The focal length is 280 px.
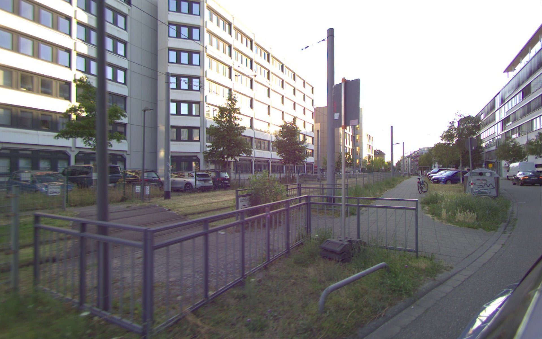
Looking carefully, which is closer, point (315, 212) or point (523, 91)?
point (315, 212)

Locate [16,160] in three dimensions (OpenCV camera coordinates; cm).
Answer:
(-2192, -53, 2452)

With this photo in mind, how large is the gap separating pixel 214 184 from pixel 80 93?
9.68 metres

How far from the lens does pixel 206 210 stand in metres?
10.3

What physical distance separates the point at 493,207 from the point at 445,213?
1.50 metres

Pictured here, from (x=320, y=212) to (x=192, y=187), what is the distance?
37.0ft

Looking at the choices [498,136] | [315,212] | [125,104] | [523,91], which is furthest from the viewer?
[498,136]

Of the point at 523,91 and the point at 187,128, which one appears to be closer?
the point at 187,128

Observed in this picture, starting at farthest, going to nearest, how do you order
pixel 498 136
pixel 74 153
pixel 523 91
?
pixel 498 136
pixel 523 91
pixel 74 153

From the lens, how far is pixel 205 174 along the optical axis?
19768 mm

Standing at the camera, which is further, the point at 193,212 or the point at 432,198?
the point at 432,198

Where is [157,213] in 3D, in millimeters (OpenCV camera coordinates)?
(-3811, 1571, 9691)

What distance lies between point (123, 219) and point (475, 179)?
14.0m

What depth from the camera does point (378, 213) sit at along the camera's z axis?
936cm

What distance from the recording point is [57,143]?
2689cm

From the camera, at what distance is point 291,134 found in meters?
37.5

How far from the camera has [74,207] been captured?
1178cm

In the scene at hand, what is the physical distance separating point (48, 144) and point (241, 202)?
28.2m

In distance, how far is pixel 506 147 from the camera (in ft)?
150

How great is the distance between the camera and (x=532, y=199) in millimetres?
14716

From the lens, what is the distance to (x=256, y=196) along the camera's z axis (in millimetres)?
7329

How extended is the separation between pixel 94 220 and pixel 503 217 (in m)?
12.3

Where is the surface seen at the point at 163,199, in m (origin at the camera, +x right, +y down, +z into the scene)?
(-5.42, 1.65, 14.69)
